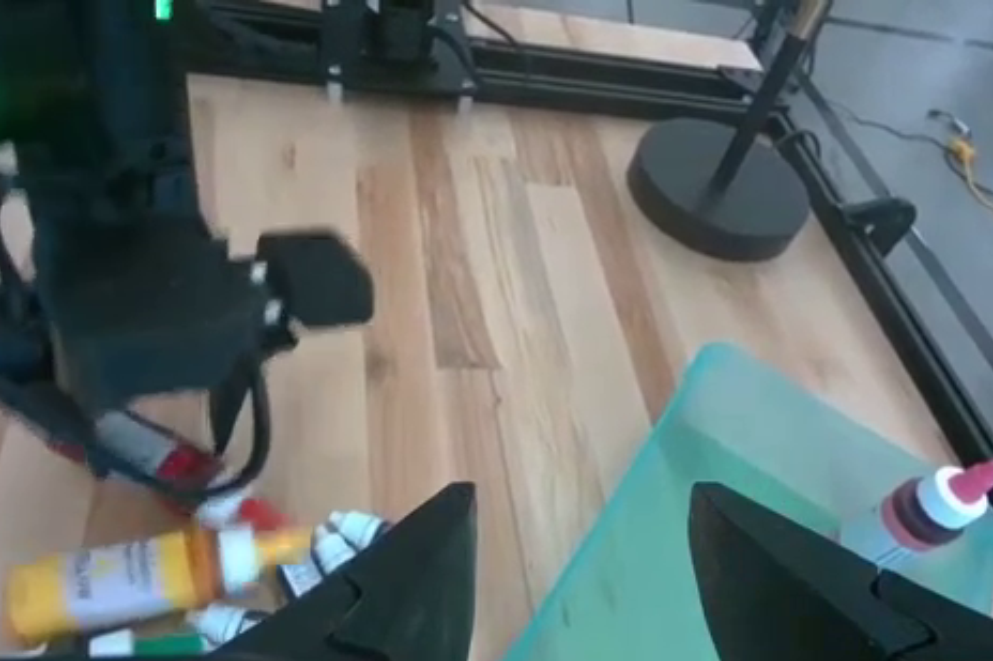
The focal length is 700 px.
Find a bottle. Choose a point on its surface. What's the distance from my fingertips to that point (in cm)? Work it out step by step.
Where the fingertips would meet: at (584, 506), depth ≈ 10.9 cm
Bottle: at (95, 589), depth ≈ 28.1 cm
Ahead = object depth - fingertip depth = 28.1 - 10.9 = 17.2 cm
Right of the fingertips ≈ -18.3 cm
Down from the fingertips ≈ 6.3 cm
Straight-line distance = √(ahead² + right² + down²) = √(17.2² + (-18.3)² + 6.3²) = 25.9 cm
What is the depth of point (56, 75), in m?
0.19
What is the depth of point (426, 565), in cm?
7.6
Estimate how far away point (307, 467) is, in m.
0.37
